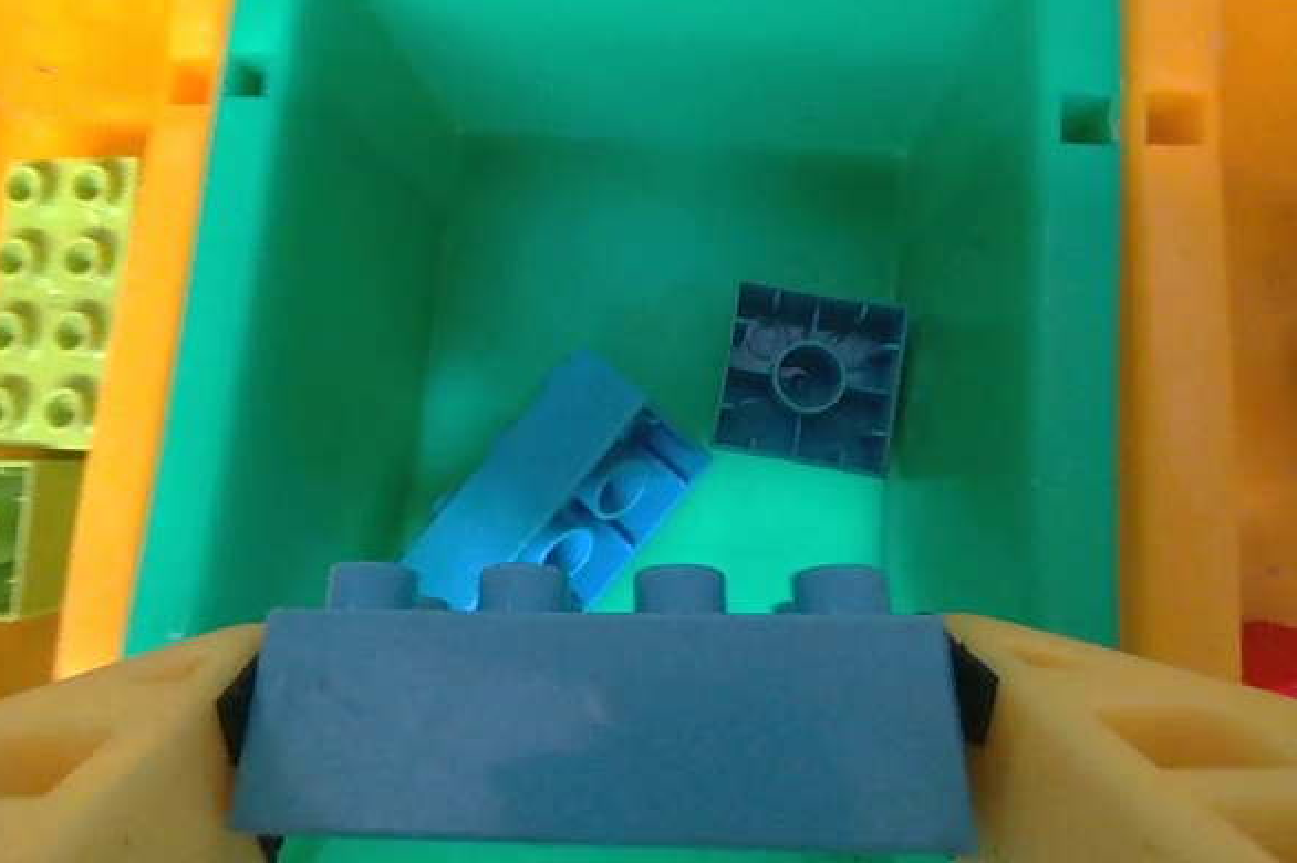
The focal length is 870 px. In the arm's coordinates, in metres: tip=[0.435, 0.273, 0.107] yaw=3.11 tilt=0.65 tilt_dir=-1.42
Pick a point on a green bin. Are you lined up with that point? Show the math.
Green bin: at (324, 244)
Where the gripper would land if it went straight down: (606, 660)
Gap right in the picture ≈ -0.047 m
Gap up in the picture ≈ 0.058 m
Picture right, in the arm's axes = (cos(yaw), sin(yaw)) = (cos(3.11), sin(3.11)) = (-1.000, 0.032)
Picture up, in the arm's axes = (-sin(yaw), cos(yaw)) = (-0.032, -1.000)
Move = gap right · picture right + gap up · picture up = -0.047 · (-1.000, 0.032) + 0.058 · (-0.032, -1.000) = (0.045, -0.060) m
Target = tip + move = (0.435, 0.273) + (0.045, -0.060) = (0.480, 0.213) m
Distance to move = √(0.045² + (-0.060)²) = 0.075 m
Lined up (within 0.02 m)? 0.075 ≥ 0.02, so no
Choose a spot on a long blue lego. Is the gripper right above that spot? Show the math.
Long blue lego: at (600, 753)
Where the gripper would land if it went straight down: (606, 660)
Gap right in the picture ≈ 0.002 m
Gap up in the picture ≈ -0.003 m
Picture right, in the arm's axes = (cos(yaw), sin(yaw)) = (cos(3.11), sin(3.11)) = (-1.000, 0.032)
Picture up, in the arm's axes = (-sin(yaw), cos(yaw)) = (-0.032, -1.000)
Move = gap right · picture right + gap up · picture up = 0.002 · (-1.000, 0.032) + (-0.003) · (-0.032, -1.000) = (-0.002, 0.003) m
Target = tip + move = (0.435, 0.273) + (-0.002, 0.003) = (0.433, 0.276) m
Distance to move = √((-0.002)² + 0.003²) = 0.004 m
Lined up (within 0.02 m)? 0.004 < 0.02, so yes
